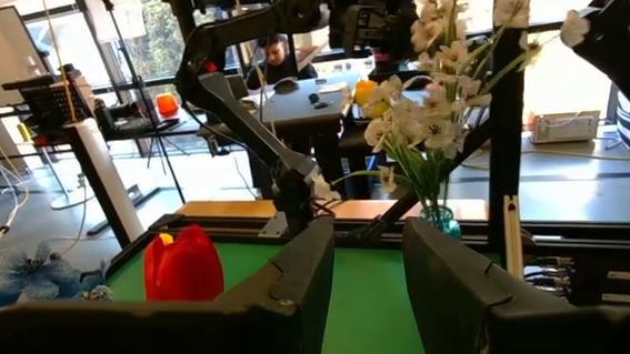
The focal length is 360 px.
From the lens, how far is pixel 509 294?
0.06m

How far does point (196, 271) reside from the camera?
0.477ft

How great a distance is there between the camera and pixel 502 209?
0.55 m

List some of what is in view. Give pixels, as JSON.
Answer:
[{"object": "small teal vase", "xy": [442, 220]}]

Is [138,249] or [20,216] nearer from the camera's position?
[138,249]

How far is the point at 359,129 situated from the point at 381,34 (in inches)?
27.57

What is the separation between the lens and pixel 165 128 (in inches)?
98.62

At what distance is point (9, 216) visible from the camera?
3.86 m

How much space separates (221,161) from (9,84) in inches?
78.30

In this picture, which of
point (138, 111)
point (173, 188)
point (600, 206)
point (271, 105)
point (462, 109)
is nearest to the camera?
point (462, 109)

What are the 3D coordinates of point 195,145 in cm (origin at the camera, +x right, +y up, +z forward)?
(-138.8, 36.1, 424.2)

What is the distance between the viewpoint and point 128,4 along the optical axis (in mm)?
3319

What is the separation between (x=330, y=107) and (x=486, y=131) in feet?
2.21

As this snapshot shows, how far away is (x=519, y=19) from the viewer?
0.42 metres

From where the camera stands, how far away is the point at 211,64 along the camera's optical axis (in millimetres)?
617

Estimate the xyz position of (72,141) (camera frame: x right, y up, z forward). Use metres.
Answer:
(-1.509, 0.222, 2.298)

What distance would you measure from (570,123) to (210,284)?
3.56 meters

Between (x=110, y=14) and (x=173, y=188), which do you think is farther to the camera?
(x=173, y=188)
